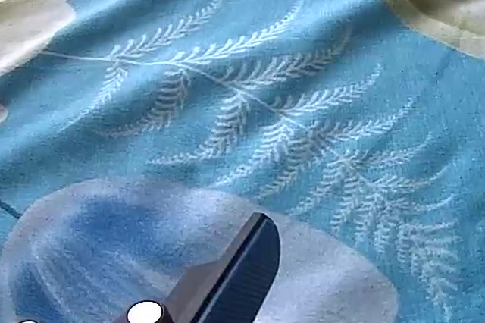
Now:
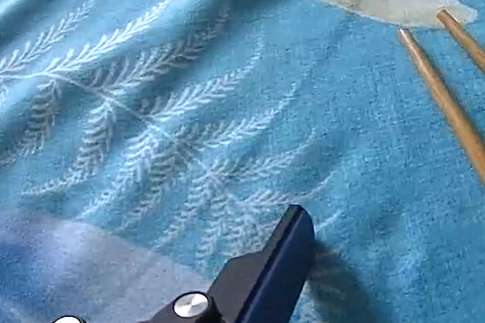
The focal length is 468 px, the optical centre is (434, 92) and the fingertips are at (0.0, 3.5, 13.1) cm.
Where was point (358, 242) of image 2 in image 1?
[468, 218]
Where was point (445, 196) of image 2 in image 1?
out of view
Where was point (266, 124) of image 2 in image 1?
[389, 126]
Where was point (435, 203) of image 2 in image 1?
out of view
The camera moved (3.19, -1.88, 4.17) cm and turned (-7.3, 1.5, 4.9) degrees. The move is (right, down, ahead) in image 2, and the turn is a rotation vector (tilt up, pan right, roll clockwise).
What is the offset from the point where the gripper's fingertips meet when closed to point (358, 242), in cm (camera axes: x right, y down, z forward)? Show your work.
Match in image 1: (468, 218)
Lens distortion: small
Corrected for the turn = (468, 218) rotated by (7.3, -1.5, -4.9) degrees = (463, 153)
Shift in x = 463 - 358 = 105 px
Pixels from centre = 463 - 434 = 29 px
Depth = (focal length * move right - pixels from centre * move ahead) / shift = (468 * 3.19 - 29 * 4.17) / 105 = (1492.92 - 120.93) / 105 = 1371.99 / 105 = 13.1 cm
Right of the camera ≈ -2.2 cm
Down from the camera ≈ 4.4 cm
From the fingertips = (right, down, depth) - fingertips = (-2.2, 4.4, 13.1) - (0.0, 3.5, 13.1) = (-2.2, 0.9, 0.0) cm
Is that point where the fingertips would close? maybe
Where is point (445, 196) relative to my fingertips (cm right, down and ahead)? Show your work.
Match in image 1: out of view, so can't triangulate
Depth ≈ 13.6 cm
Right of the camera = (x - centre x) * depth / focal length = (445 - 434) * 13.6 / 468 = 0.3 cm
Down from the camera = (y - centre y) * depth / focal length = (196 - 92) * 13.6 / 468 = 3.0 cm
From the fingertips = (right, down, depth) - fingertips = (0.3, 3.0, 13.6) - (0.0, 3.5, 13.1) = (0.3, -0.5, 0.5) cm
Is that point where the fingertips would close? maybe
